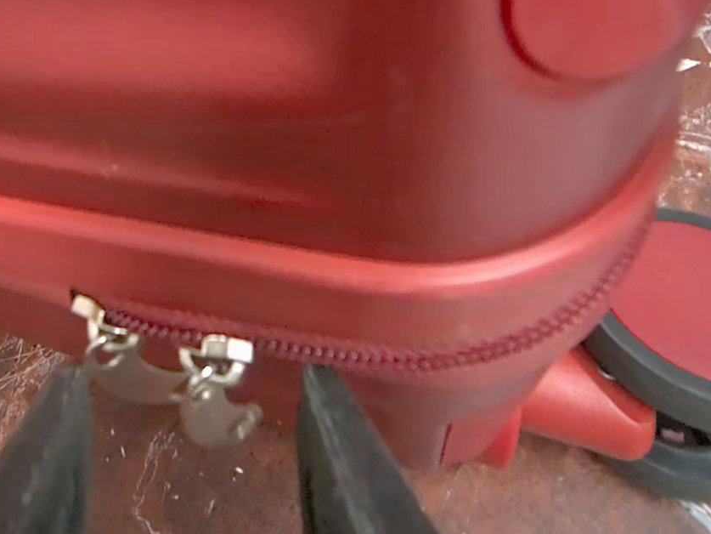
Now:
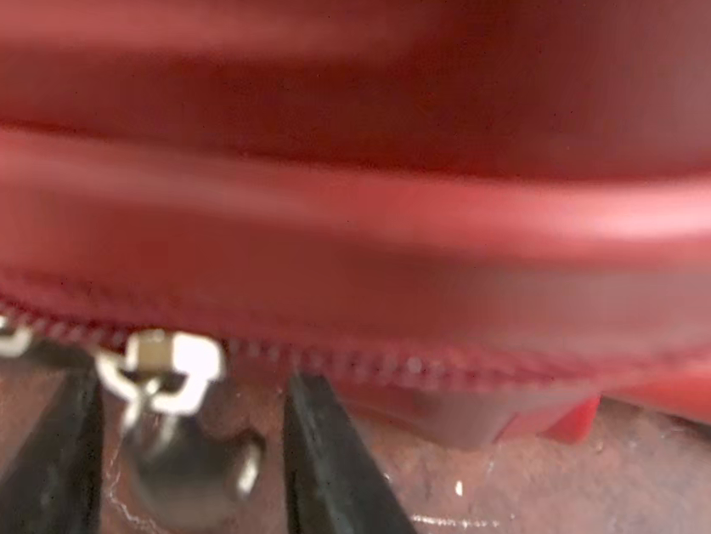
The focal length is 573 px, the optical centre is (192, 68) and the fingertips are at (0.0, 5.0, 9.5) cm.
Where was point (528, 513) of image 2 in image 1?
[476, 532]
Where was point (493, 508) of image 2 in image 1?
[449, 528]
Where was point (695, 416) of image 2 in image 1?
[594, 447]
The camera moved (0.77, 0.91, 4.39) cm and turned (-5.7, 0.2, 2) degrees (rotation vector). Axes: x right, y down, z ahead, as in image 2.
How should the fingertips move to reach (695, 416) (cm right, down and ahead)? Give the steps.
In image 1: (594, 447)
Lens distortion: small
With the camera's turn undone = (594, 447) rotated by (5.7, -0.2, -2) degrees = (580, 356)
Parallax in x = 580 - 695 = -115 px
Pixels from centre = 580 - 192 = 388 px
Depth = (focal length * move right - pixels from centre * move ahead) / parallax = (573 * 0.77 - 388 * 4.39) / (-115) = (441.21 - 1703.32) / (-115) = -1262.11 / (-115) = 11.0 cm
Right of the camera: about 9.7 cm
Down from the camera: about 6.3 cm
From the fingertips = (right, down, depth) - fingertips = (9.7, 6.3, 11.0) - (0.0, 5.0, 9.5) = (9.7, 1.3, 1.5) cm
Between the fingers? no
